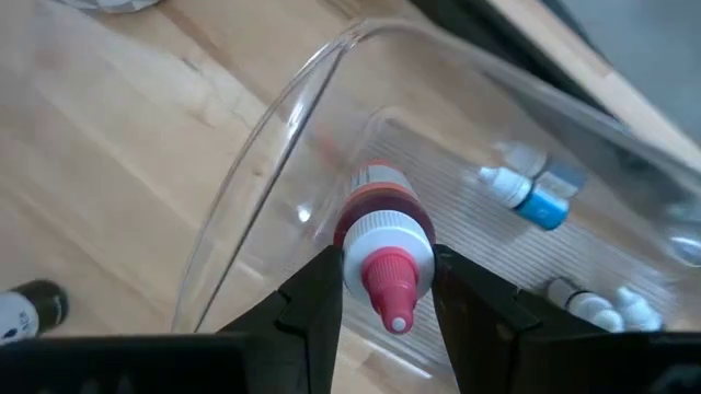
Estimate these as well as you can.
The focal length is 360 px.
How much should the hand move in the plane normal to the approach direction to point right at the red-topped bottle at (381, 246)? -> left 3 mm / up 9 mm
